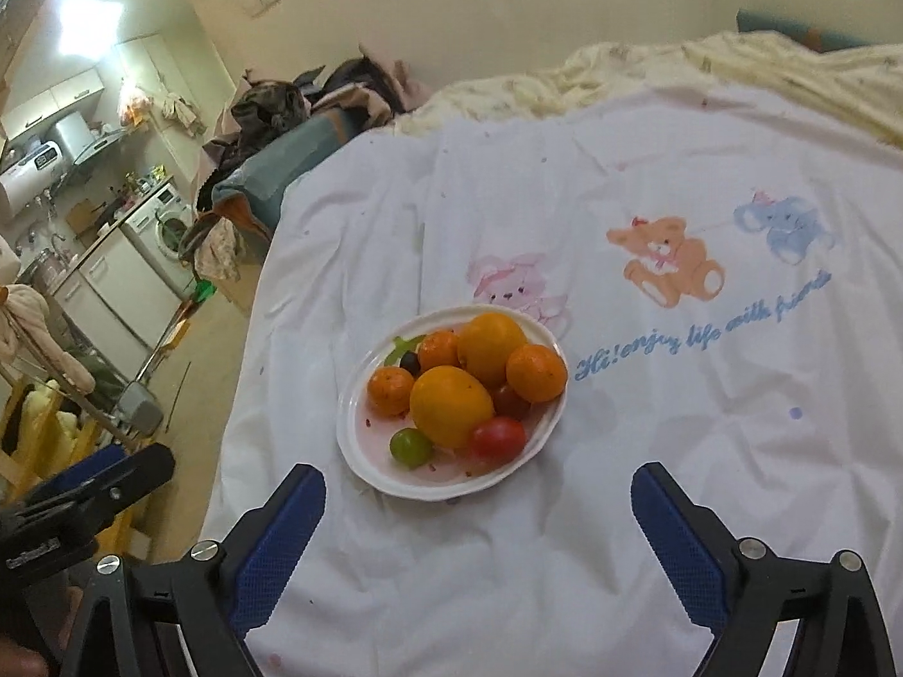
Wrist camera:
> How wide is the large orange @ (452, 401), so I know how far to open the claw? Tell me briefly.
About 54mm across.
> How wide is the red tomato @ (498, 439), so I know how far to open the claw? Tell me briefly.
About 36mm across.
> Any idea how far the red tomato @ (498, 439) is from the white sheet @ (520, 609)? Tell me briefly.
~114mm
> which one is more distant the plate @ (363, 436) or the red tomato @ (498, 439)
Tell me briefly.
The plate sits farther back.
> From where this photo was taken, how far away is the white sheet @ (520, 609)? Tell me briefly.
Roughly 204mm.
